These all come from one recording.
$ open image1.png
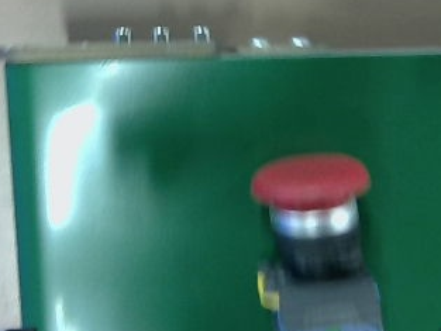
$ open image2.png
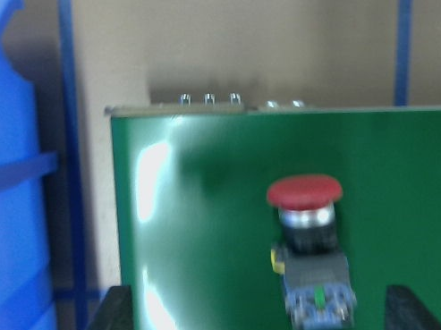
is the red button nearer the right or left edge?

Right.

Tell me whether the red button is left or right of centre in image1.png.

Right.

